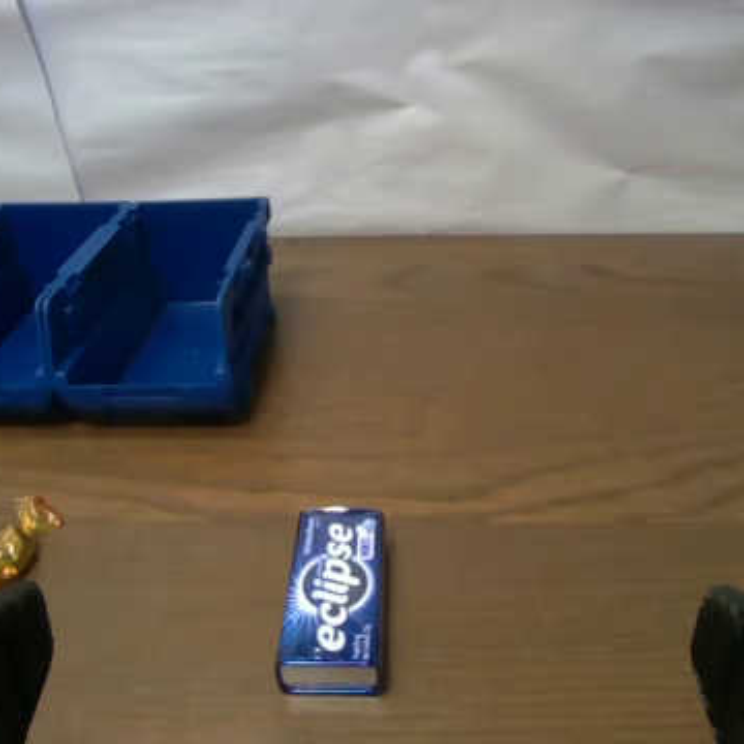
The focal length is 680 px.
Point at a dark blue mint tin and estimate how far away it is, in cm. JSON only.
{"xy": [329, 652], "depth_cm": 24.9}
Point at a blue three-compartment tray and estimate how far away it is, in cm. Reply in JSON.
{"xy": [40, 308], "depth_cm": 35.7}
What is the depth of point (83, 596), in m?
0.30
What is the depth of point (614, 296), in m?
0.51
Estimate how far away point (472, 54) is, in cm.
51.9
